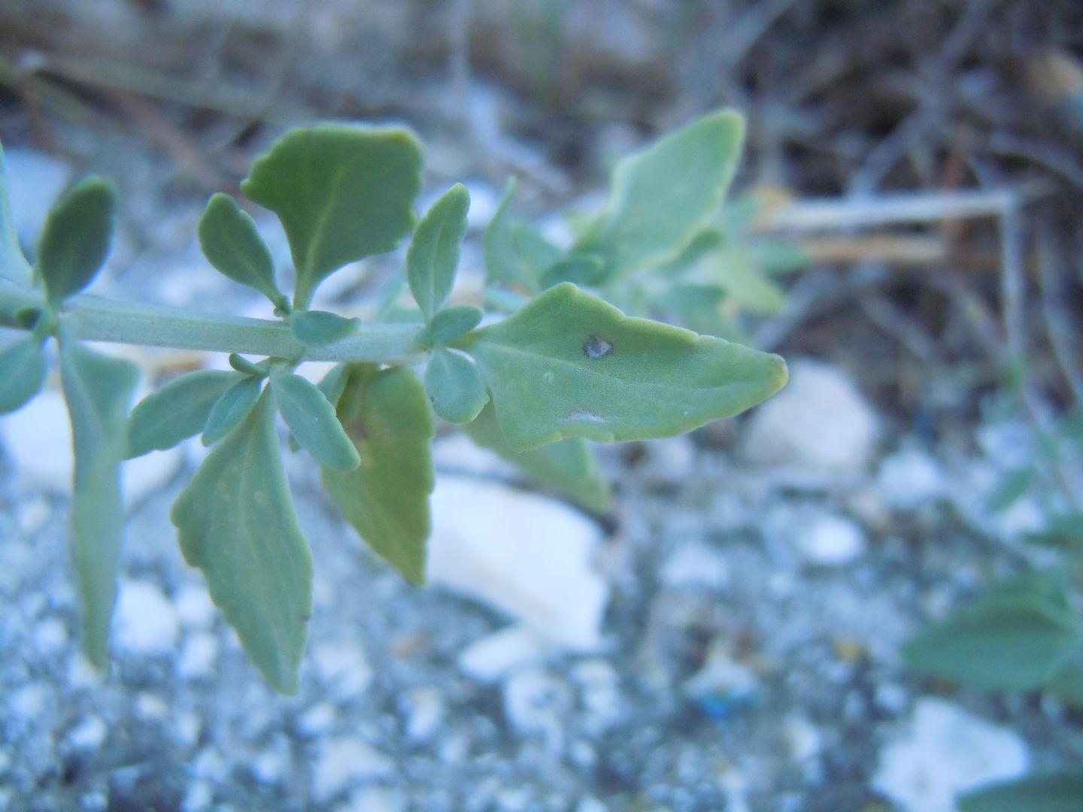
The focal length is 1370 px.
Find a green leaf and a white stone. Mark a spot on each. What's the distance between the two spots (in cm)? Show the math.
Green leaf: pixel (95, 482), depth: about 11.9 cm
White stone: pixel (520, 556), depth: about 19.9 cm
Offset in the image plane: about 3.9 cm
Depth offset = 19.9 - 11.9 = 8.0 cm
Total distance = sqrt(offset in the image plane^2 + depth offset^2) = sqrt(3.9^2 + 8.0^2) = 8.9 cm
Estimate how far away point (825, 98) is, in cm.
26.6
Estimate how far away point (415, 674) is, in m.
0.19
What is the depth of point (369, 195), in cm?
13.7
